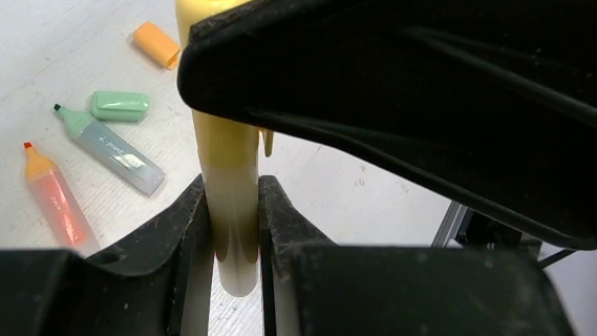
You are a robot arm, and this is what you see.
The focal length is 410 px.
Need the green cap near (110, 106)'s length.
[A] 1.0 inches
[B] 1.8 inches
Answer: [B]
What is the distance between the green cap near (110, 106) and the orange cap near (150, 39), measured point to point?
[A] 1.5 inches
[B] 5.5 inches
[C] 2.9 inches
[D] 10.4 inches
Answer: [C]
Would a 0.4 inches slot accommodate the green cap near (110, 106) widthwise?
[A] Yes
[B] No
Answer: [B]
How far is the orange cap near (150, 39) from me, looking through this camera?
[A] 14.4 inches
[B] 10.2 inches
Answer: [A]
